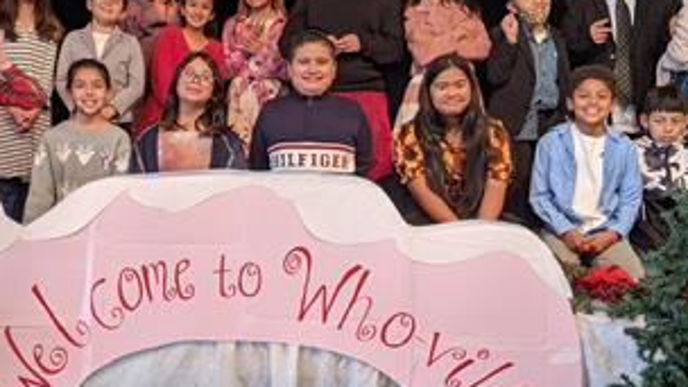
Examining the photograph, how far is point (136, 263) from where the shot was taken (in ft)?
11.8

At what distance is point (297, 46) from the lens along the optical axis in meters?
5.11

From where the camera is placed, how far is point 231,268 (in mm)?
3613

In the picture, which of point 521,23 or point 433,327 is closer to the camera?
point 433,327

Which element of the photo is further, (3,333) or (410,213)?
(410,213)

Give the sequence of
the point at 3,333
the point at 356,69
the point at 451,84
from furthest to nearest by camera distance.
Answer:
the point at 356,69 → the point at 451,84 → the point at 3,333

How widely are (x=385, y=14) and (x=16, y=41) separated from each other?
5.70 ft

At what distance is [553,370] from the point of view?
362 centimetres

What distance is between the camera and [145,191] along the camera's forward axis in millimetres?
3654

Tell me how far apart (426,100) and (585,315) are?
55.6 inches

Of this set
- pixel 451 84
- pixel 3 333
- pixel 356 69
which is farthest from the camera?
pixel 356 69

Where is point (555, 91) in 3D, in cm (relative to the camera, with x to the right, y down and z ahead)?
(98, -47, 647)

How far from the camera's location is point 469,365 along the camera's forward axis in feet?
11.9

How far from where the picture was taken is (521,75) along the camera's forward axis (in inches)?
255

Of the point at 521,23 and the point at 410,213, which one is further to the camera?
the point at 521,23

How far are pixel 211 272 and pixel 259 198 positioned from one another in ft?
0.77

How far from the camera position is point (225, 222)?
11.9 ft

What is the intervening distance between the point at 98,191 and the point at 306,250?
23.1 inches

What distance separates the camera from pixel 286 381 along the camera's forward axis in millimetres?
3600

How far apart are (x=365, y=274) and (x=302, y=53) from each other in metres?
1.63

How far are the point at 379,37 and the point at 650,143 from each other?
134 cm

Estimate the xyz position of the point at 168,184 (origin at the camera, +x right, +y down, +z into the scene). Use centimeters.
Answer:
(-47, -2, 367)

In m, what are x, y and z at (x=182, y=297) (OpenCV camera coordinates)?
(-0.43, 0.27, 3.60)
